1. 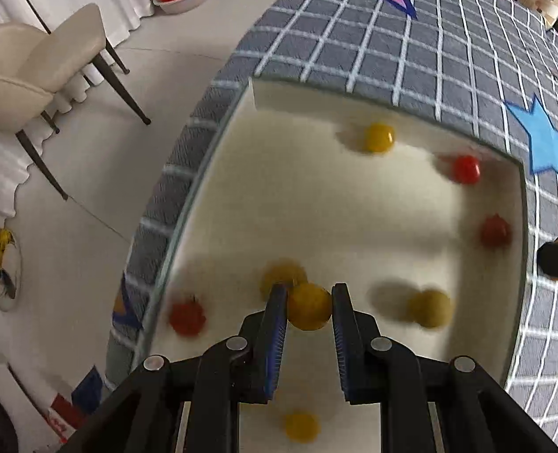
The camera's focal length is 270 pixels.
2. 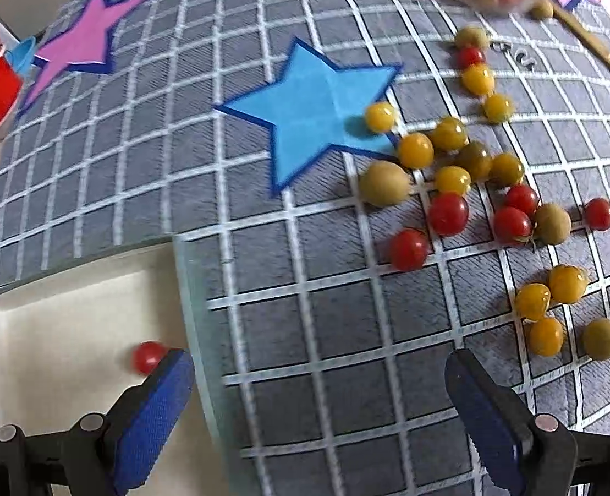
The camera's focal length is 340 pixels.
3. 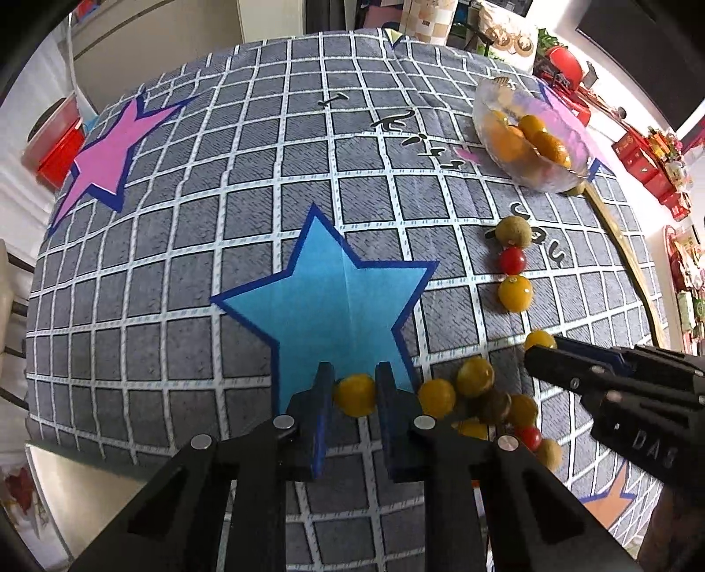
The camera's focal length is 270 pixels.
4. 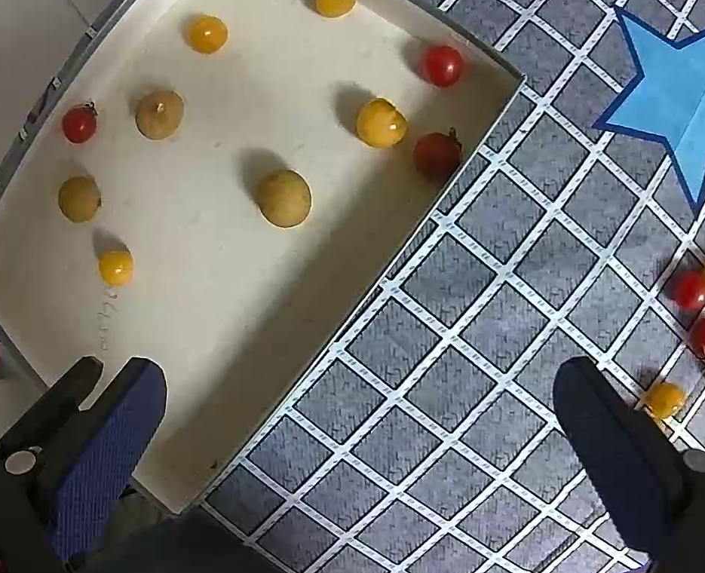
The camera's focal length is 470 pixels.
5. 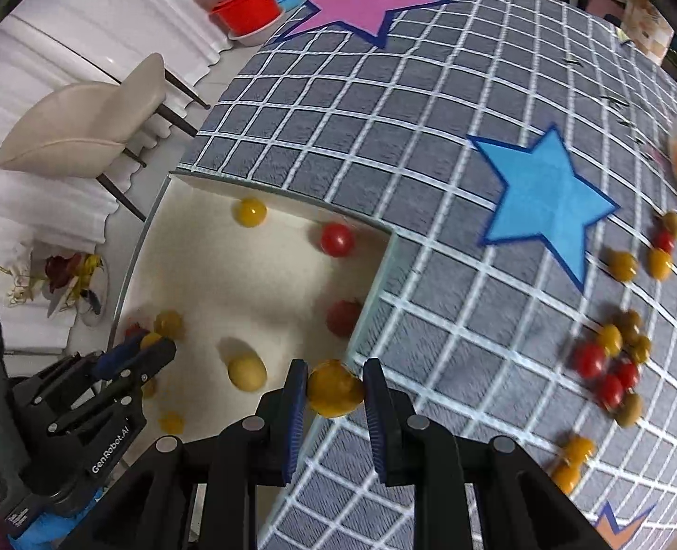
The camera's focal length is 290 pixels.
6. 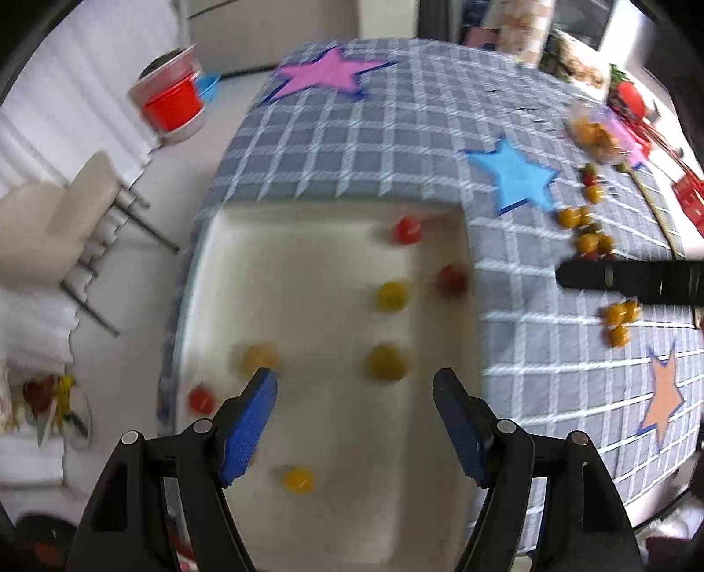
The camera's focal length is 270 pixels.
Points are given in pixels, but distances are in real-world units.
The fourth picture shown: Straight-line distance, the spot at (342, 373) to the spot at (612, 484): 6.8 in.
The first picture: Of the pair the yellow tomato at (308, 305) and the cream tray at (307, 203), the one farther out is the cream tray.
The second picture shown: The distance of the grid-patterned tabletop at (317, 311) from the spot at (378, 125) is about 4.5 in.
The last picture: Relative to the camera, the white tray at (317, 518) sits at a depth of 5.9 in.
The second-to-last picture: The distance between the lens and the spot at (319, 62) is 9.4 in.
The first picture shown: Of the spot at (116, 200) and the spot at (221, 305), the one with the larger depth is the spot at (116, 200).
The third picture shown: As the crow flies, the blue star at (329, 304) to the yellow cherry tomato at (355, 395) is 2.3 in.
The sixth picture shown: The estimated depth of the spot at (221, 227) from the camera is 8.5 in.
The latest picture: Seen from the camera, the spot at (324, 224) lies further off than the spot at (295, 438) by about 2.0 in.
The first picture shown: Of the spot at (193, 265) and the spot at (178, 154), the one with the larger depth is the spot at (178, 154).
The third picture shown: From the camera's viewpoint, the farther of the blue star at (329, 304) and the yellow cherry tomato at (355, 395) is the blue star.
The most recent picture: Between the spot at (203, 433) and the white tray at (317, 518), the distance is 5.8 in.
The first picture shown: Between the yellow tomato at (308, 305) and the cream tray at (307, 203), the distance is 3.0 in.
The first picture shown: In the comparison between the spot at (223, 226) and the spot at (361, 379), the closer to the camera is the spot at (361, 379).
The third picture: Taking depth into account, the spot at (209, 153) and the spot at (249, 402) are 7.5 in apart.
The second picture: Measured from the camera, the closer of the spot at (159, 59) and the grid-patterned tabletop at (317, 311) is the grid-patterned tabletop at (317, 311).
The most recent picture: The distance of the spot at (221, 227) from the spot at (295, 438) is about 7.3 in.
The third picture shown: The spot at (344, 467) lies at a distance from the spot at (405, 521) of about 2.1 in.
